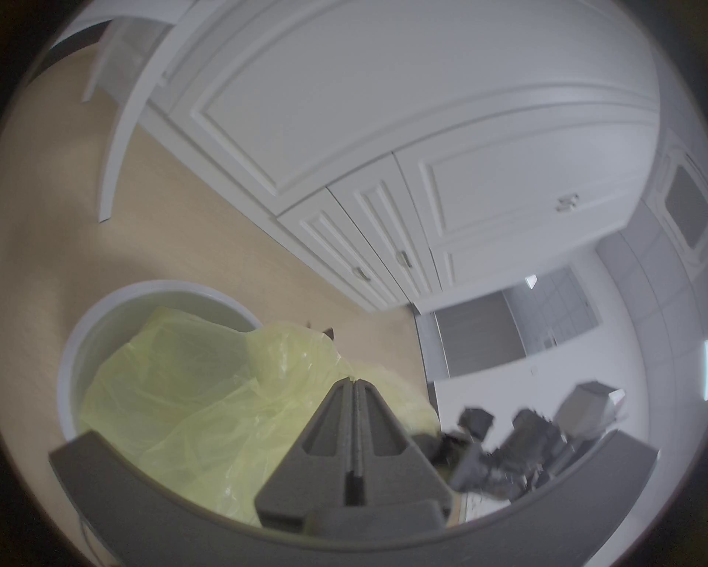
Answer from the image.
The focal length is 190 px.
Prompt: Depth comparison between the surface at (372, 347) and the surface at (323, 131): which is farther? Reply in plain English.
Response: Between the surface at (372, 347) and the surface at (323, 131), the more distant from the lens is the surface at (372, 347).

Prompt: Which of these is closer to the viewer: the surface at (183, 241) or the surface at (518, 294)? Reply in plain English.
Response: In the depth comparison of the surface at (183, 241) and the surface at (518, 294), the closer one is the surface at (183, 241).

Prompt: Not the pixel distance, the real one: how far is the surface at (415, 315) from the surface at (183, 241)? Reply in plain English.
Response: The distance separating the surface at (415, 315) and the surface at (183, 241) is roughly 2710 mm.

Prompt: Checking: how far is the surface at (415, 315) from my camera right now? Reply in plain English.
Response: The z-distance from the camera to the surface at (415, 315) is 2670 mm.

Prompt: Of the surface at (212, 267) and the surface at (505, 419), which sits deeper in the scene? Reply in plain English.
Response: For the surface at (212, 267) versus the surface at (505, 419), the deeper object is the surface at (505, 419).

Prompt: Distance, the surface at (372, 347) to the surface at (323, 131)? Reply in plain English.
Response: The direct distance between the surface at (372, 347) and the surface at (323, 131) works out to 1003 mm.

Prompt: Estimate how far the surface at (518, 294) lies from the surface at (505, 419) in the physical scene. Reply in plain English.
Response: Straight-line distance, the surface at (505, 419) to the surface at (518, 294): 4380 mm.

